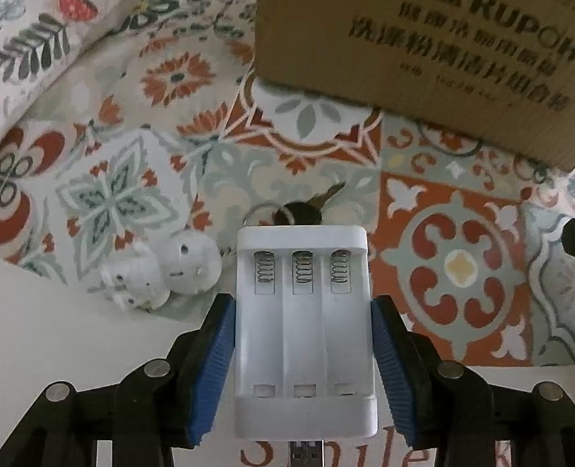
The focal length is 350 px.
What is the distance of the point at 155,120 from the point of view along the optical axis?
0.194 meters

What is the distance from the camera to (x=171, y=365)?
81 mm

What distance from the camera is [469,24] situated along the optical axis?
0.129m

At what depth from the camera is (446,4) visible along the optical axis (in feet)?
0.410

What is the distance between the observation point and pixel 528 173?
0.192 metres

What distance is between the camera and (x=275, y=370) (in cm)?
11.0

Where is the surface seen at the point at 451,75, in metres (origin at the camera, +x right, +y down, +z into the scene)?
(0.088, -0.085, 0.160)

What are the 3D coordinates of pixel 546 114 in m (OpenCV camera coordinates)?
(0.150, -0.068, 0.155)

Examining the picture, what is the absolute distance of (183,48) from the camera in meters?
0.228

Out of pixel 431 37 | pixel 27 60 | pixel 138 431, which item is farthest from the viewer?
pixel 27 60

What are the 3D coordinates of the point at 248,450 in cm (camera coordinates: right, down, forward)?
(-1.7, 9.0, 12.4)

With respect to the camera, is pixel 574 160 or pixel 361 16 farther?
pixel 574 160

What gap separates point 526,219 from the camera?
17.7 centimetres

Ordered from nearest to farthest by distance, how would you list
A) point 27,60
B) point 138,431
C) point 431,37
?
point 138,431 < point 431,37 < point 27,60

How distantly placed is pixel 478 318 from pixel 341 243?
9.0 cm

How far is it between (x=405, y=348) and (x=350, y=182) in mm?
110

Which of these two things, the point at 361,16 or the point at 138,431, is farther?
the point at 361,16

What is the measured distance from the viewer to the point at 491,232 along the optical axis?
17.2 cm

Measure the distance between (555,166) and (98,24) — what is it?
358 millimetres

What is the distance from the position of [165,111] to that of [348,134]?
11.2 cm

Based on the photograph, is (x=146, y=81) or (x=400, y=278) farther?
(x=146, y=81)

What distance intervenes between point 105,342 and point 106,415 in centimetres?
8.3

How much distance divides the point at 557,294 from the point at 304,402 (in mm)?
159
